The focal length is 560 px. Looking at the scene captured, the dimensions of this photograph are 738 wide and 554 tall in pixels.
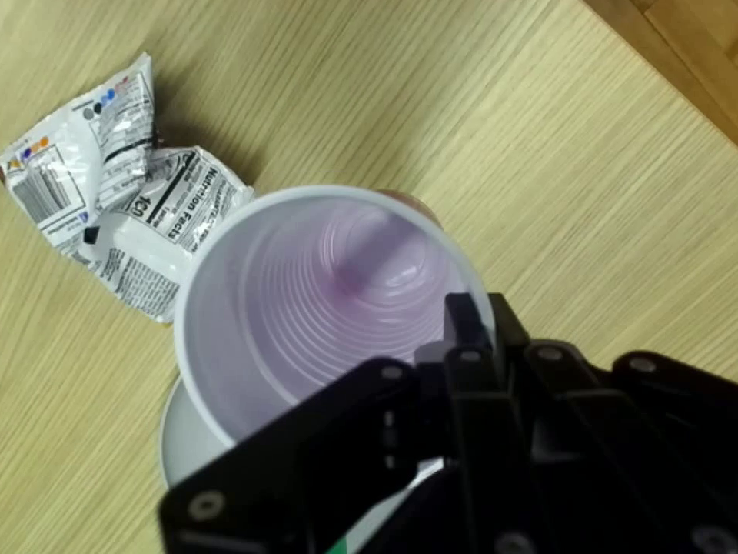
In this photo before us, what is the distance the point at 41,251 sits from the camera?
0.337 meters

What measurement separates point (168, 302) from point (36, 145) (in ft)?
0.355

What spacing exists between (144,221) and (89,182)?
0.118 feet

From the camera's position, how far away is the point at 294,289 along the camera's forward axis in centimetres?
23.5

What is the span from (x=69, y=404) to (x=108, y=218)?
0.159m

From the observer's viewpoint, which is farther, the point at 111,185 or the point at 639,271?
the point at 639,271

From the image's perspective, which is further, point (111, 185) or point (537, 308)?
point (537, 308)

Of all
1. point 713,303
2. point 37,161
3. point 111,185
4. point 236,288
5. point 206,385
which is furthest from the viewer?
point 713,303

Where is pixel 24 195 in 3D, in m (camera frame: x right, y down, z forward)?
(-0.190, -0.045, 0.313)

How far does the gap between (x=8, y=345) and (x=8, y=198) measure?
9.9cm

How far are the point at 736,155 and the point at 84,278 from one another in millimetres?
382

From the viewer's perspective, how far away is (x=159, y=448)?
37.6 cm

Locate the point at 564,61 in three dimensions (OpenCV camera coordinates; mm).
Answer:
(102, -112, 292)

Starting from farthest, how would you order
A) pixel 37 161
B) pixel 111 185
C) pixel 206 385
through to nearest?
pixel 37 161, pixel 111 185, pixel 206 385

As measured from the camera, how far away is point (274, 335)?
215 millimetres

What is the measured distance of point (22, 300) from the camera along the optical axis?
0.350 metres

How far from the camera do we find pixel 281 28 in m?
0.288

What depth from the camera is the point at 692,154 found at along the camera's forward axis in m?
0.308

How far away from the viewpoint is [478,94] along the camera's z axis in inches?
11.77

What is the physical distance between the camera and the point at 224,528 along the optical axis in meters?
0.082

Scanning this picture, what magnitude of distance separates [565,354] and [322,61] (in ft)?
0.727

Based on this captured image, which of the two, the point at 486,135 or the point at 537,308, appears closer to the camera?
the point at 486,135

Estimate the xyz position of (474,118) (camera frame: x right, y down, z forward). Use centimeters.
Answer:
(5.7, -8.6, 30.3)
